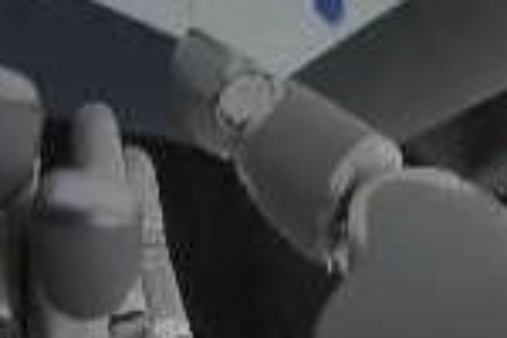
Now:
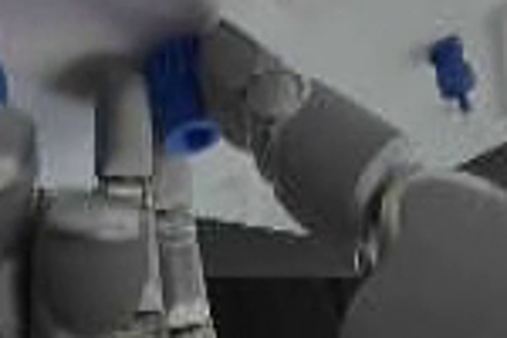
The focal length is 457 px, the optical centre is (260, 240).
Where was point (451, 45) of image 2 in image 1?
out of view
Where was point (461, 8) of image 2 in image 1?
out of view
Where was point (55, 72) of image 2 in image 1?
out of view
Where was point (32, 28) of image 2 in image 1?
out of view
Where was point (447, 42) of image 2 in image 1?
out of view
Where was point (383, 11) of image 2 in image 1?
out of view
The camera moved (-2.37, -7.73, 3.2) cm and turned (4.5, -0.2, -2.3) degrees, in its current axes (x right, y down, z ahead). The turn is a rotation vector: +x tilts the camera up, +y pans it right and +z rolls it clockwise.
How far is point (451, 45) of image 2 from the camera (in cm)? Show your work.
Match in image 1: out of view, so can't triangulate
Estimated depth: about 14.9 cm
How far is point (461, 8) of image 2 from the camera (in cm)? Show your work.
Match in image 1: out of view, so can't triangulate
Estimated depth: about 13.5 cm
